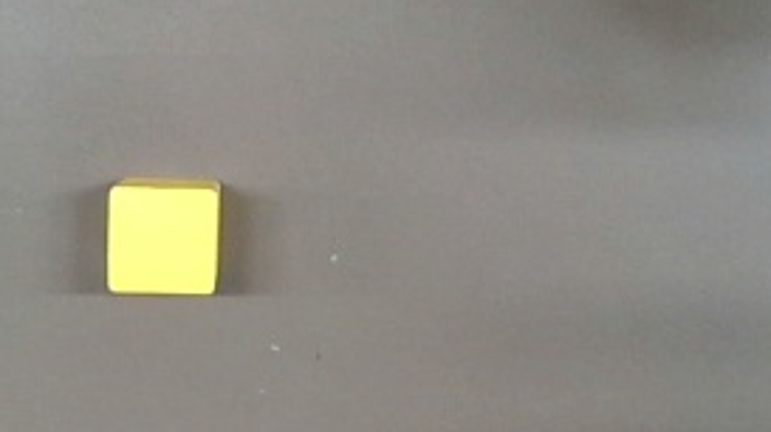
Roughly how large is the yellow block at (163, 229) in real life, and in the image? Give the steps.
True span ≈ 5.1 cm
Opposite edges: (163, 182), (163, 292)
Span in the image = 292 − 182 = 110 px
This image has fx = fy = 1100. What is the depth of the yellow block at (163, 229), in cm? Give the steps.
Distance from the camera = focal length × true span / span in the image = 1100 × 5.1 / 110 = 51.0 cm
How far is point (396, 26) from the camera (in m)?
0.537
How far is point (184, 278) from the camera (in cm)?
51.0
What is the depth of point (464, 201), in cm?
55.6
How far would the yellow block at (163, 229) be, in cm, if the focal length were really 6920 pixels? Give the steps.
Distance from the camera = focal length × true span / span in the image = 6920 × 5.1 / 110 = 320.8 cm
